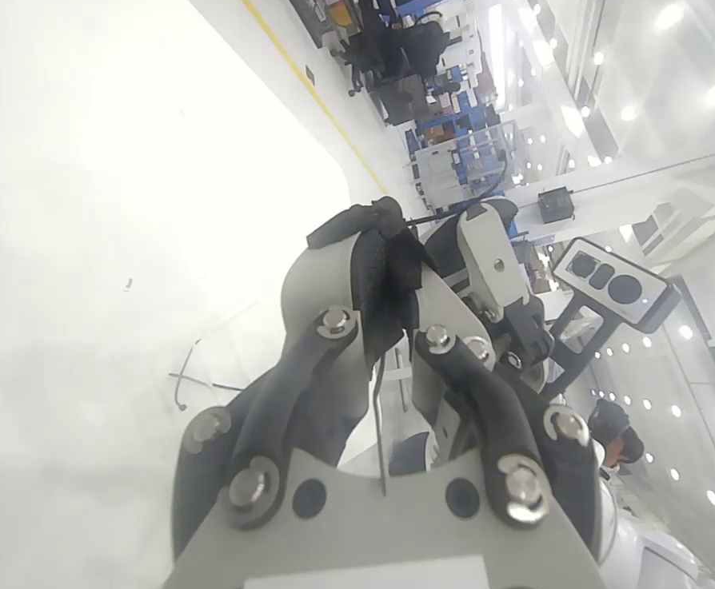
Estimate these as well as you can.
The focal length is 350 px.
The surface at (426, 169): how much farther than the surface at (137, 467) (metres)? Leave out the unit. 5.15
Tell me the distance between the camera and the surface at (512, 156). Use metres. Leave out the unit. 5.47
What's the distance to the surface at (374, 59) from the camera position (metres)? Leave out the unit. 3.38
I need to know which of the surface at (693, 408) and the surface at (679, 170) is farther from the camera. surface at (693, 408)
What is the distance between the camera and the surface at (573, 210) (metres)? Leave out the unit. 5.07
